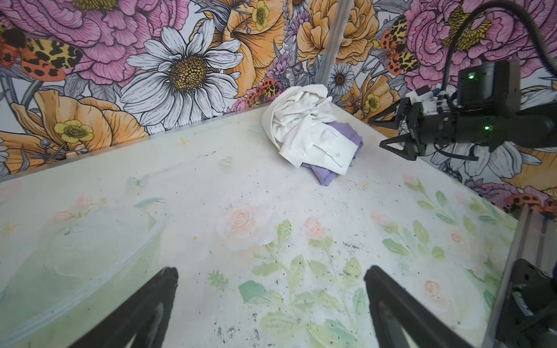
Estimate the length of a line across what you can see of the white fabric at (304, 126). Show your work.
Real span ≈ 25.2 cm
Edge pixels: (285, 90), (327, 168)
Span in the image = √((327 - 285)² + (168 - 90)²) = 89 px
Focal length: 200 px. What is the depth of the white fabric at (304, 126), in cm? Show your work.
Depth = focal length · real span / span in the image = 200 · 25.2 / 89 = 56.6 cm
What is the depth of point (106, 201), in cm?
38.6
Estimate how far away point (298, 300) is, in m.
0.310
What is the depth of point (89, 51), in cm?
38.8
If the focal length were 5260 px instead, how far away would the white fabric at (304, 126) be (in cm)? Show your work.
Depth = focal length · real span / span in the image = 5260 · 25.2 / 89 = 1489.3 cm
